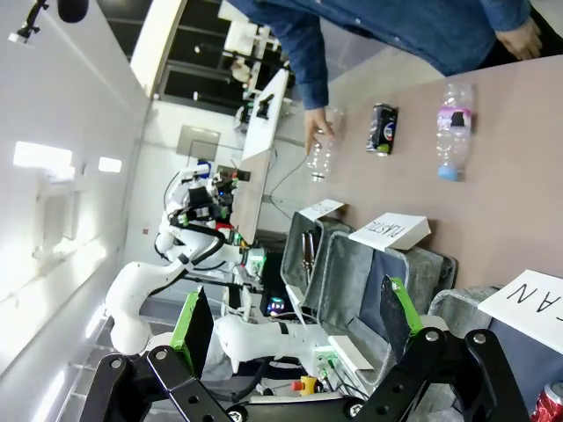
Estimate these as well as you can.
- Nearer to camera: pixel x=83, y=313, or pixel x=363, y=126?
- Pixel x=363, y=126 sits closer.
- Depth of the dark can located at x=383, y=129 from the viewer?
- Depth: 0.65 metres.
- Report the depth value at pixel x=211, y=114.
- The camera is 4.61 metres from pixel x=211, y=114.
